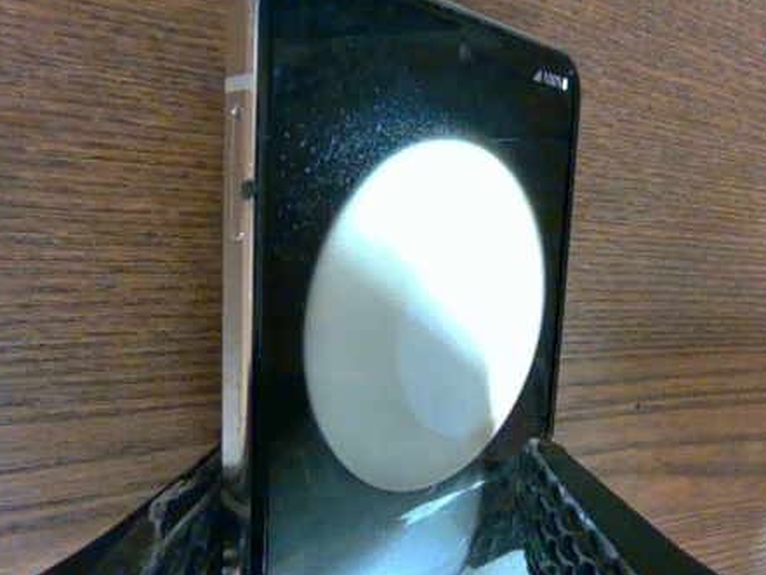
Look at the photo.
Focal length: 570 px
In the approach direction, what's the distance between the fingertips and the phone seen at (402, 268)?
0.8 centimetres
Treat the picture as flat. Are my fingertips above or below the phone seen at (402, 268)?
Below
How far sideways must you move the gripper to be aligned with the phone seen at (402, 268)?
Right: 0.1 centimetres
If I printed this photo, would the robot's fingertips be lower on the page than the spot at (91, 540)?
No
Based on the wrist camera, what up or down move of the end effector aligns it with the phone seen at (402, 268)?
Up: 3.4 centimetres
